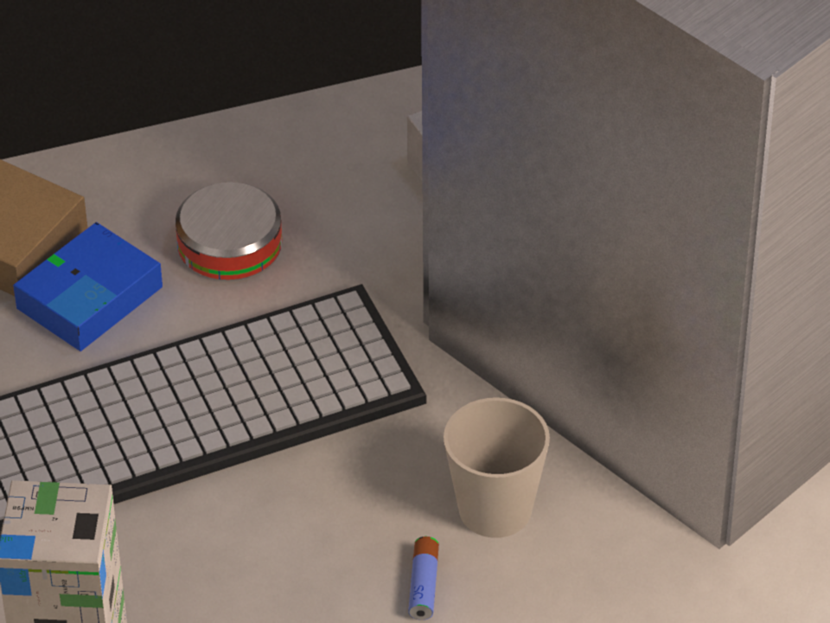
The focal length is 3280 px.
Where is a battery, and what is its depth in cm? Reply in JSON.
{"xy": [424, 578], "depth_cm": 240.0}
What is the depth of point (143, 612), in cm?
240.3
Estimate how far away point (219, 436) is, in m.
2.50
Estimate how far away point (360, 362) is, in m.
2.55
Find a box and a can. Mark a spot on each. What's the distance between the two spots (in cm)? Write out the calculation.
Box: pixel (88, 285), depth ≈ 259.1 cm
Can: pixel (228, 231), depth ≈ 262.3 cm
Difference in the image plane ≈ 11.7 cm
Depth difference = 262.3 − 259.1 = 3.2 cm
Distance = √(difference in the image plane² + depth difference²) = √(11.7² + 3.2²) = 12.1 cm
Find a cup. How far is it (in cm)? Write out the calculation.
Location: (495, 464)
Opposite edges: (488, 398), (515, 532)
Size in pixels = √((515 − 488)² + (532 − 398)²) = 137 px
Real size ≈ 10.3 cm
Depth = focal length × real size ÷ size in pixels = 3280 × 10.3 ÷ 137 = 246.6 cm
